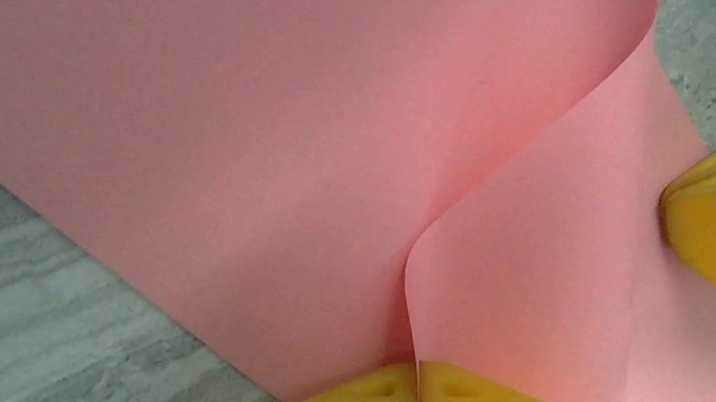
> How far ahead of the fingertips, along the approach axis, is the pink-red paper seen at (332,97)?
0.5 inches
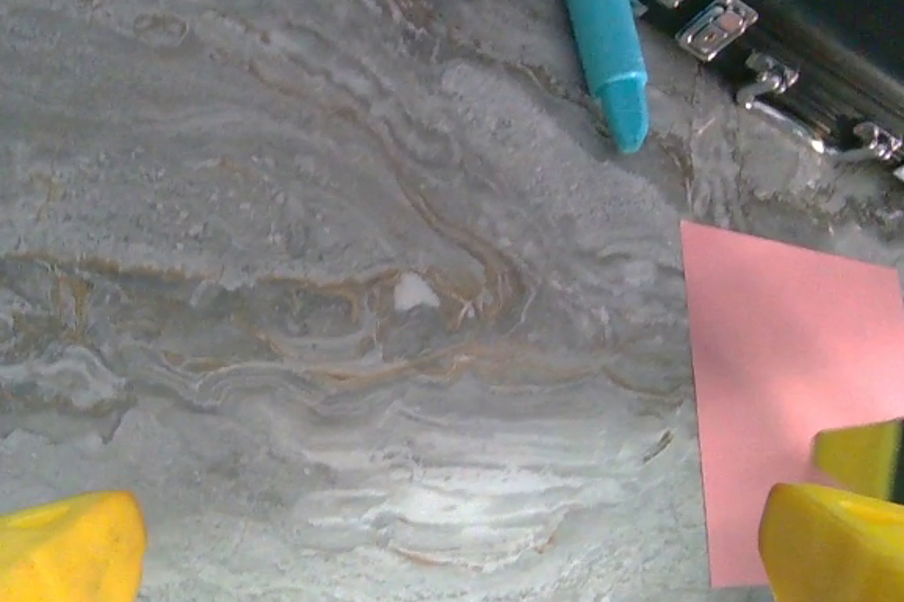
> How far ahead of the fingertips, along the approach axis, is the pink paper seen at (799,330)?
10.3 inches
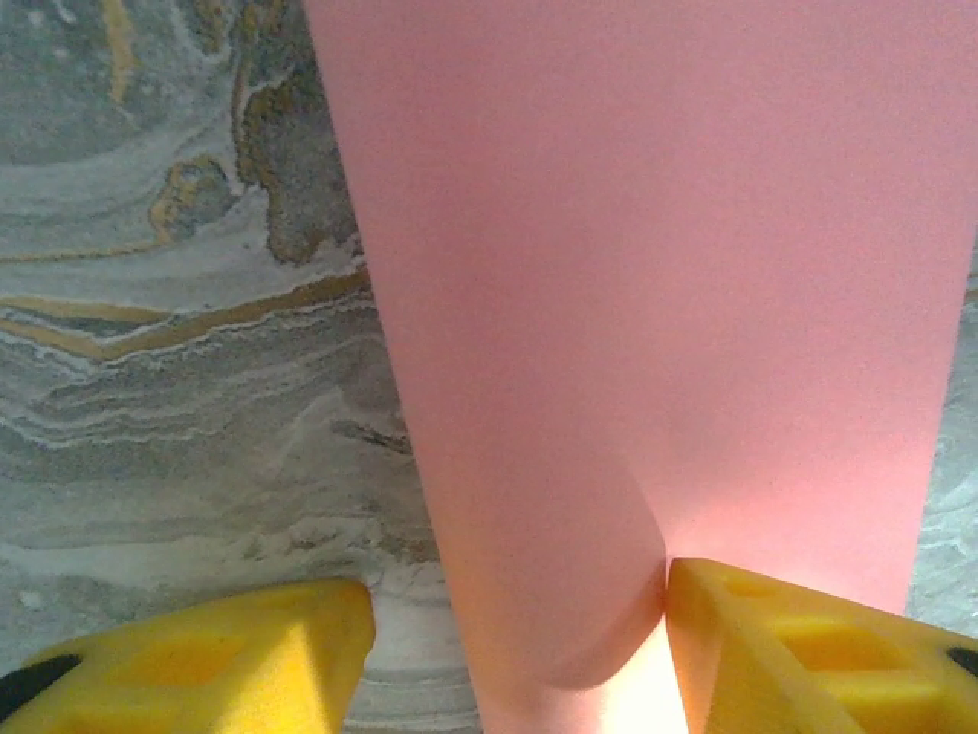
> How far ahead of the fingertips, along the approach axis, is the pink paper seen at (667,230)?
0.3 inches
